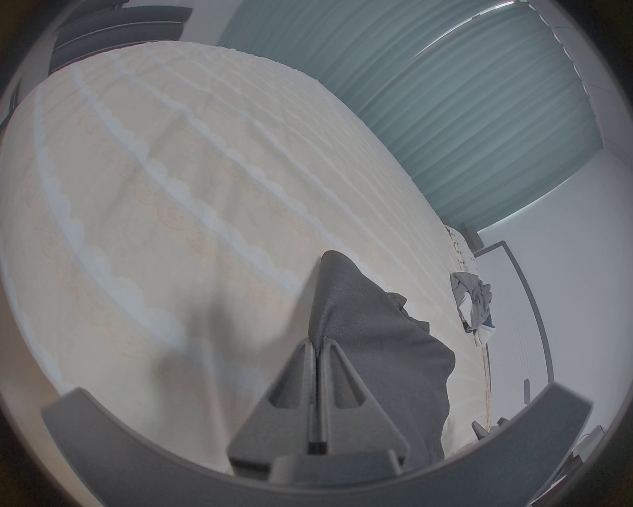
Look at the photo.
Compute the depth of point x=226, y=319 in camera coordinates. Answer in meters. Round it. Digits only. 0.09
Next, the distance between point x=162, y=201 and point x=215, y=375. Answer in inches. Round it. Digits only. 5
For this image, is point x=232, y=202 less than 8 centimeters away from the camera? No.
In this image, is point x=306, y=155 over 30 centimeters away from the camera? No.
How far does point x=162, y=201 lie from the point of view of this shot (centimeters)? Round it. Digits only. 9
